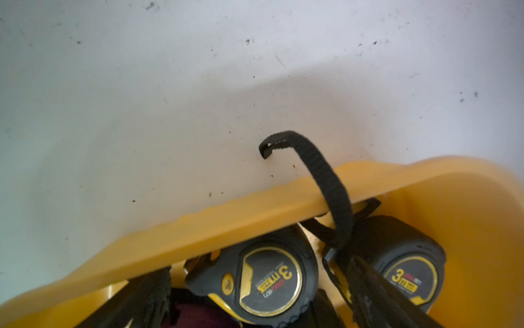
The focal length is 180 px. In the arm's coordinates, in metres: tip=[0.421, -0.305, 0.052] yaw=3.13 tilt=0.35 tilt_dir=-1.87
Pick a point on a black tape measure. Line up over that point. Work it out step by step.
Black tape measure: at (259, 279)
Spot straight below the gripper: (258, 262)
Gap right in the picture: about 0.000 m
Gap up in the picture: about -0.009 m
Picture right, in the arm's axes = (cos(yaw), sin(yaw)) = (cos(3.13), sin(3.13)) = (-1.000, 0.012)
Picture up, in the arm's axes = (-sin(yaw), cos(yaw)) = (-0.012, -1.000)
Move = gap right * picture right + gap up * picture up = 0.000 * (-1.000, 0.012) + (-0.009) * (-0.012, -1.000) = (0.000, 0.009) m
Target = tip + move = (0.421, -0.305) + (0.000, 0.009) = (0.421, -0.296) m
Distance to move = sqrt(0.000^2 + 0.009^2) = 0.009 m
Lined up to begin with (within 0.02 m)? 0.009 < 0.02, so yes
